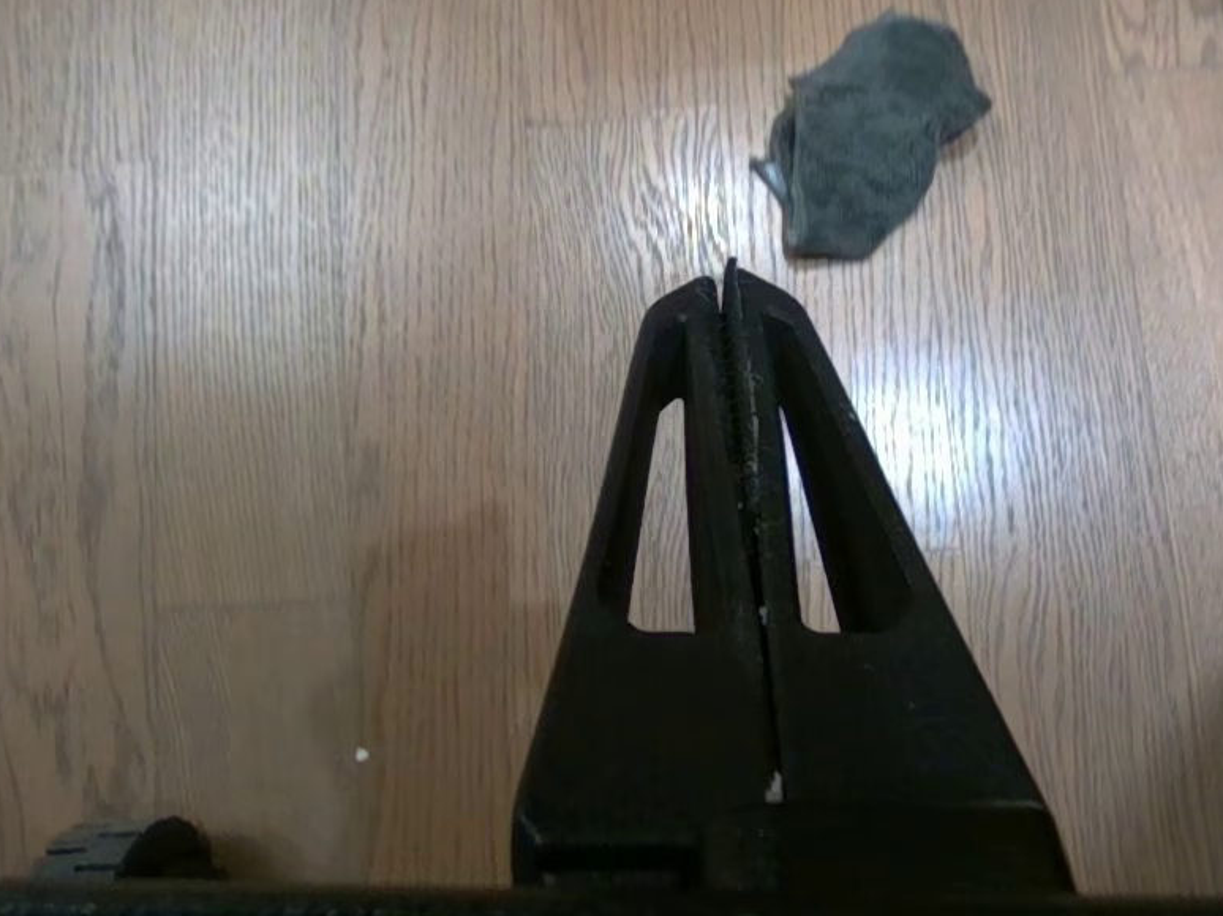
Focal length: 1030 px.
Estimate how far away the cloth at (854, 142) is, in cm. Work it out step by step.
Actual size ≈ 16.3 cm
Edges: (784, 241), (941, 23)
Size in pixels = √((941 - 784)² + (241 - 23)²) = 269 px
Distance from the camera = focal length × actual size / size in pixels = 1030 × 16.3 / 269 = 62.4 cm
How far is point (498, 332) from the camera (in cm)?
64.5
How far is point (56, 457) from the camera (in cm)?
64.8
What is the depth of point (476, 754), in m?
0.61
